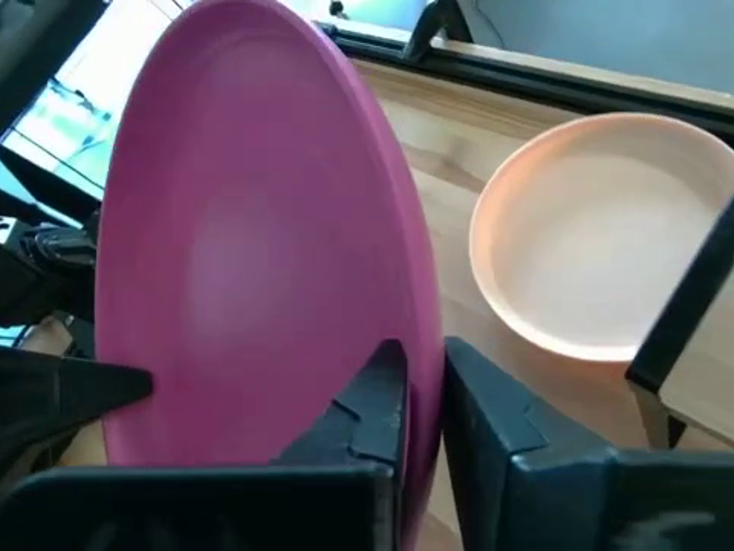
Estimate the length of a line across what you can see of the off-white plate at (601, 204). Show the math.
Actual size ~ 18.5 cm
Edges: (522, 334), (653, 116)
Size in the image = sqrt((653 - 522)**2 + (334 - 116)**2) = 254 px
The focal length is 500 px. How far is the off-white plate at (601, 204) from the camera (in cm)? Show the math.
Distance = focal length * actual size / size in the image = 500 * 18.5 / 254 = 36.4 cm
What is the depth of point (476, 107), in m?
0.452
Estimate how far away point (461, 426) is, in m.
0.087
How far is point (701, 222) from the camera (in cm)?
33.2
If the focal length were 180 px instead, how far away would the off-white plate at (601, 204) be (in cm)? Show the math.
Distance = focal length * actual size / size in the image = 180 * 18.5 / 254 = 13.1 cm
